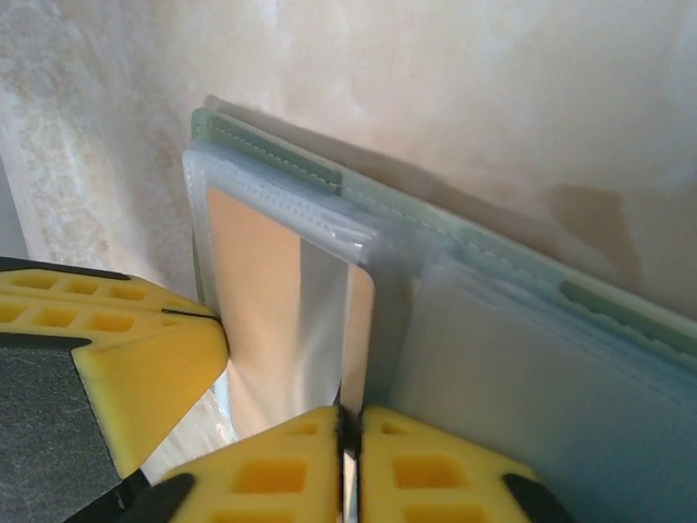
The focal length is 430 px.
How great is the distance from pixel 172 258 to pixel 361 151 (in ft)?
0.364

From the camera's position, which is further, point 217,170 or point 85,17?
point 85,17

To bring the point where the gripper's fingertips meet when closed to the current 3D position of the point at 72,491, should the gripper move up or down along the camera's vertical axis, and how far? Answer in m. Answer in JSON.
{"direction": "down", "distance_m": 0.017}

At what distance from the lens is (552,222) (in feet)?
0.199

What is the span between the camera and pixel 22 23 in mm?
225

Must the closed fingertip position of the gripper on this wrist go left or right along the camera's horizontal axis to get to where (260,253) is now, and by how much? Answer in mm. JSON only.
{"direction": "left", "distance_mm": 22}

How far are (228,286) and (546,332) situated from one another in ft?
0.290

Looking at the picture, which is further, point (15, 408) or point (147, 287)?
point (147, 287)

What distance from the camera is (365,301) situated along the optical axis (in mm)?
80

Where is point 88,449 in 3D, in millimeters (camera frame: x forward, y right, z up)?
(97, -60, -42)

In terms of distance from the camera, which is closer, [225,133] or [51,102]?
[225,133]

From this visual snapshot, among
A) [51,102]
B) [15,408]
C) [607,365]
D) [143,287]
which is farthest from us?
[51,102]

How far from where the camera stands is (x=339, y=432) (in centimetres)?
7.9

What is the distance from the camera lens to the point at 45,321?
4.08 inches

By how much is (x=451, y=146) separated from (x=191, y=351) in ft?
0.286

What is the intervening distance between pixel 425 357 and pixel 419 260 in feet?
0.058

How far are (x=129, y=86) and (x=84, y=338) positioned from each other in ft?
0.324

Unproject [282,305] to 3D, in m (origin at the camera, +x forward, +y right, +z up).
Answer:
(0.105, -0.016, -0.010)

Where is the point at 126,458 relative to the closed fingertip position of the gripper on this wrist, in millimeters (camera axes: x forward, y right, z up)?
(8, -54, -10)

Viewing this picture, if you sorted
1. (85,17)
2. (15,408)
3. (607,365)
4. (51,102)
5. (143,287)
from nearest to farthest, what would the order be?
1. (607,365)
2. (15,408)
3. (143,287)
4. (85,17)
5. (51,102)

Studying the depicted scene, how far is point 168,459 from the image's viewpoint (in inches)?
10.21

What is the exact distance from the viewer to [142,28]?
132mm

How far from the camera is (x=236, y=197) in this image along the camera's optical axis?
0.337 ft

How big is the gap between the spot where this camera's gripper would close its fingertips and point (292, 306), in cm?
3.1

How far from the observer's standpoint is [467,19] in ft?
0.201

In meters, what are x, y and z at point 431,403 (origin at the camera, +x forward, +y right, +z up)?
(0.078, 0.015, -0.025)
